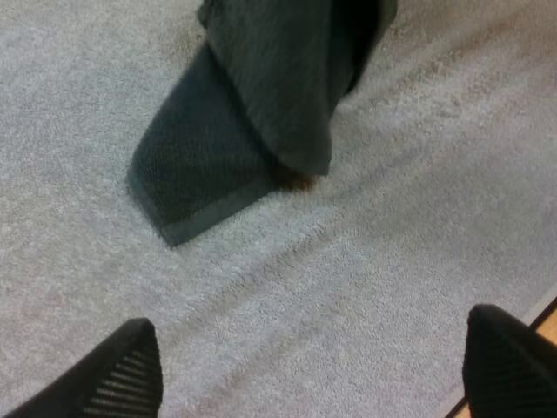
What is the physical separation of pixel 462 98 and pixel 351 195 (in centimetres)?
13.9

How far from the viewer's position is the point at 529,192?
41.7cm

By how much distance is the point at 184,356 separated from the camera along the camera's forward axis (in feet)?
1.06

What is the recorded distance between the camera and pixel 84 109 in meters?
0.38

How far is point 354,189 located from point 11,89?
25.2 centimetres

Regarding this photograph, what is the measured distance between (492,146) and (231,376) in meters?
0.27

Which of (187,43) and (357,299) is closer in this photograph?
(357,299)

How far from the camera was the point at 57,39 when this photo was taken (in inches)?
15.56

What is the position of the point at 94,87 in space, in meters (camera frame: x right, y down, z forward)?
(-0.141, -0.095, 0.385)

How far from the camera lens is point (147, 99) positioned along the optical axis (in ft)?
1.28

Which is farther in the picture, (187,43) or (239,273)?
(187,43)

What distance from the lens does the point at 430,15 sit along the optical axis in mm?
471

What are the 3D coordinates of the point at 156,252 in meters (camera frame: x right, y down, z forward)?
(-0.087, 0.022, 0.344)

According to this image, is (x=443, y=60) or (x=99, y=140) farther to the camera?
(x=443, y=60)

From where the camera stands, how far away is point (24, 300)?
0.32 meters

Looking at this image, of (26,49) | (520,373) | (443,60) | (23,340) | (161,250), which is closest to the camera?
(520,373)

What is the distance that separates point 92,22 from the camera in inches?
16.01

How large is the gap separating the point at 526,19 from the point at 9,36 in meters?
0.44

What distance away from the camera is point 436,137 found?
42.0 cm

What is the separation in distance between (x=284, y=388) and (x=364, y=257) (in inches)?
4.11

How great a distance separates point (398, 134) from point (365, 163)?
4.0 centimetres

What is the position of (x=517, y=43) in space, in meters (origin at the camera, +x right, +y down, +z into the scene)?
(0.203, -0.157, 0.477)

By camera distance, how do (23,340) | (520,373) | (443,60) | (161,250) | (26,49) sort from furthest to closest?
(443,60) > (26,49) > (161,250) > (23,340) > (520,373)
